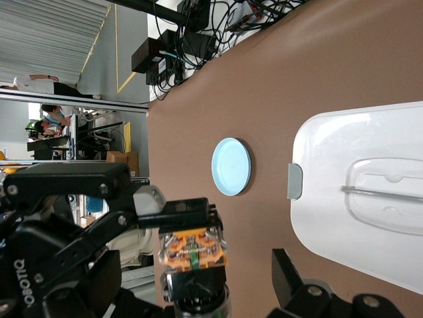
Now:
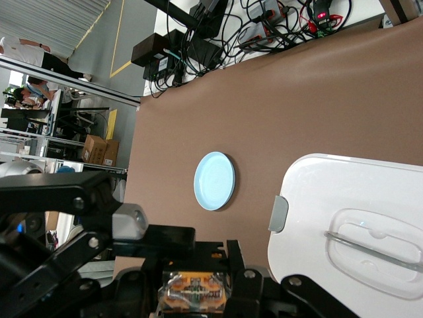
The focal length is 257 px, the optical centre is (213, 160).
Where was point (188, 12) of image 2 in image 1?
[175, 9]
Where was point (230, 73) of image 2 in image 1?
[226, 59]
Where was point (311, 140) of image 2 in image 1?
[317, 104]
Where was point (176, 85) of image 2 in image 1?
[178, 83]
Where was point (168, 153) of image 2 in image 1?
[183, 150]
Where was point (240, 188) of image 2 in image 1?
[256, 168]
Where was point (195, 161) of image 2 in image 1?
[209, 151]
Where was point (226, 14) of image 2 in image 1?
[212, 2]
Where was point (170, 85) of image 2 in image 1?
[172, 84]
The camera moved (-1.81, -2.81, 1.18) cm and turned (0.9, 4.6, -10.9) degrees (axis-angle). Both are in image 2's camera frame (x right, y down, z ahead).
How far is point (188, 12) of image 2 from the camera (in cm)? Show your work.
Match in image 1: (175, 9)
Lens distortion: small
With the camera's turn undone = (175, 9) rotated by (-0.9, -4.6, 10.9) degrees = (183, 6)
Disparity in y = 6 - 12 = -6 px, too small to triangulate
Estimated depth ~ 115.5 cm
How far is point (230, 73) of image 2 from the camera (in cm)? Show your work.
Match in image 1: (226, 59)
Lens distortion: small
With the camera's turn undone = (226, 59) rotated by (-0.9, -4.6, 10.9) degrees = (224, 66)
Disparity in y = 66 - 73 = -7 px, too small to triangulate
Estimated depth ~ 85.9 cm
